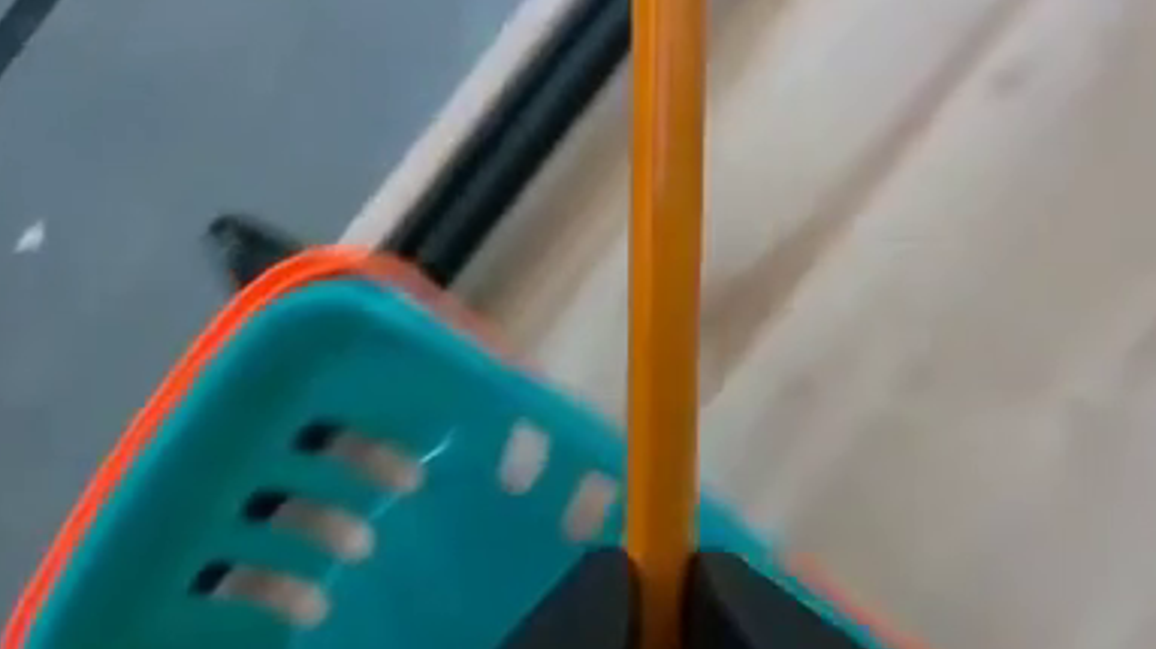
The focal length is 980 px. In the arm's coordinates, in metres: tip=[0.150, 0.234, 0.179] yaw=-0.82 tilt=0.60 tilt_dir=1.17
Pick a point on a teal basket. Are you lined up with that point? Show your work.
Teal basket: at (360, 499)
Where the gripper would land if lowered vertically: (797, 613)
Offset right in the picture ~ -0.140 m
Offset up in the picture ~ 0.038 m
Picture right, in the arm's axes = (cos(yaw), sin(yaw)) = (cos(-0.82), sin(-0.82)) = (0.682, -0.731)
Picture up, in the arm's axes = (-sin(yaw), cos(yaw)) = (0.731, 0.682)
Move = offset right * picture right + offset up * picture up = -0.140 * (0.682, -0.731) + 0.038 * (0.731, 0.682) = (-0.068, 0.128) m
New position = tip + move = (0.150, 0.234) + (-0.068, 0.128) = (0.082, 0.362) m
Distance to move = sqrt((-0.068)**2 + 0.128**2) = 0.145 m
Lined up (within 0.02 m)? 0.145 >= 0.02, so no
